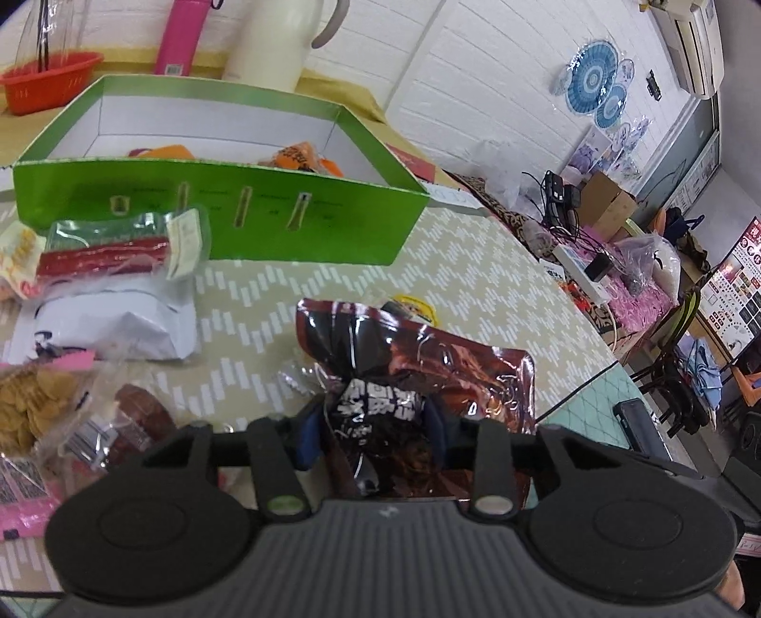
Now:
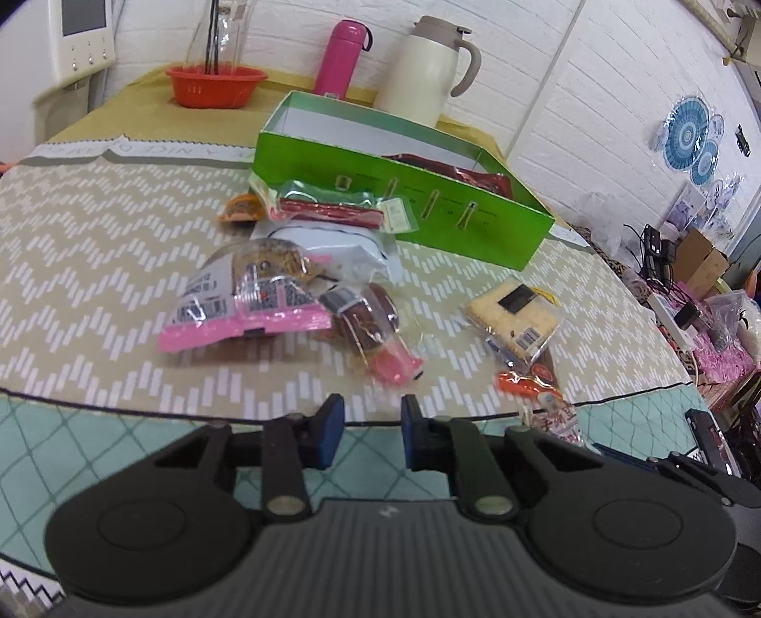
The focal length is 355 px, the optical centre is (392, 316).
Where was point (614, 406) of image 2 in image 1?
hidden
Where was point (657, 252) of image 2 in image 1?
[560, 199]
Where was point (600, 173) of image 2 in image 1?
[494, 119]
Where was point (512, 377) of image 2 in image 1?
hidden
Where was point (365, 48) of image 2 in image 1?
[215, 6]
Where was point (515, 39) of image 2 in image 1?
out of view
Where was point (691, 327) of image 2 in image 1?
[604, 277]
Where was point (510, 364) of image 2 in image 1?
hidden
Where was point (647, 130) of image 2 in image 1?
[548, 73]
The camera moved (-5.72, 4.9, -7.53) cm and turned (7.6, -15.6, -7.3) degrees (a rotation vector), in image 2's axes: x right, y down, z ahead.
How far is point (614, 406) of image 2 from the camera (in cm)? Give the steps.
In image 1: hidden, so can't triangulate
Estimated depth ≈ 24.8 cm
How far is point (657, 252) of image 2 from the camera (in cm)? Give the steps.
In image 1: (560, 199)
Lens distortion: too large to triangulate
Estimated depth ≈ 93.7 cm
